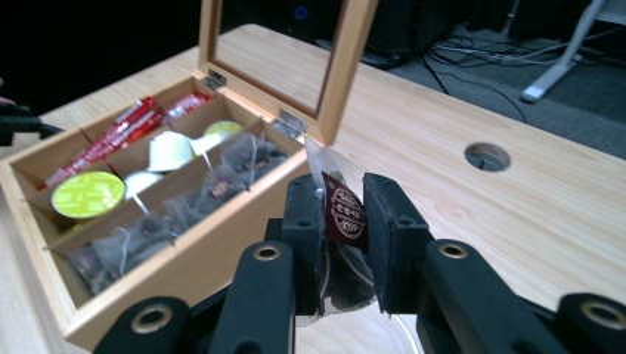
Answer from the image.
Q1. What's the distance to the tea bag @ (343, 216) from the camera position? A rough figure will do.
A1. 9 cm

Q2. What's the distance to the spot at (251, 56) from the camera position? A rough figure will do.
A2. 37 cm

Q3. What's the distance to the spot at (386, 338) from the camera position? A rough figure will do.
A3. 25 cm

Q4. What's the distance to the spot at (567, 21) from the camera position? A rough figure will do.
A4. 166 cm

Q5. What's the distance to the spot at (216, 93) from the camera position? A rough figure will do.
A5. 37 cm

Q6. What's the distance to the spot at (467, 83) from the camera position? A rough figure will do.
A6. 159 cm

